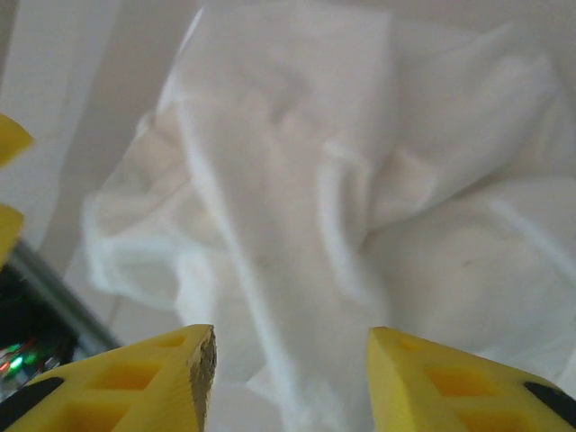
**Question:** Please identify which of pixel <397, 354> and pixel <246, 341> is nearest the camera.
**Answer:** pixel <397, 354>

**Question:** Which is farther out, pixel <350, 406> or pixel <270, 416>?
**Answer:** pixel <270, 416>

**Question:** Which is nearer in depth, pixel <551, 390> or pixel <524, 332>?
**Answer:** pixel <551, 390>

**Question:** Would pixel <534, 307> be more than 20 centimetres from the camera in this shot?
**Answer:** No.

